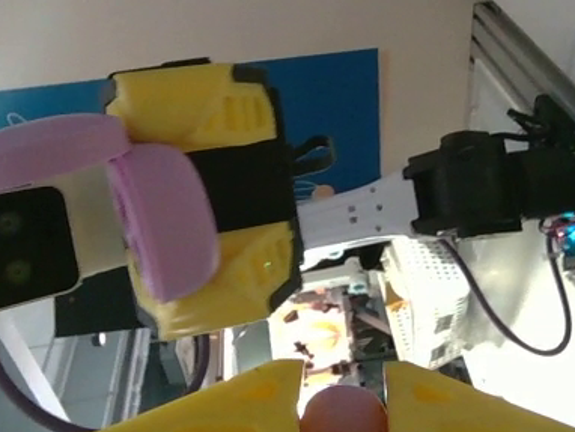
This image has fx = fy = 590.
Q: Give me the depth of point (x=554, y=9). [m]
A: 0.508 m
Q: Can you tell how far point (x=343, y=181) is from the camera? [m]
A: 0.868 m
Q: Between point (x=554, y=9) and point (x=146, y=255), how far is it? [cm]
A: 50.0 cm
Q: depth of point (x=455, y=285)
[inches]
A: 35.1 in
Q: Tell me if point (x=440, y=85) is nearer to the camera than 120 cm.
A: yes
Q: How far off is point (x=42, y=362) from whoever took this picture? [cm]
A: 468.5 cm
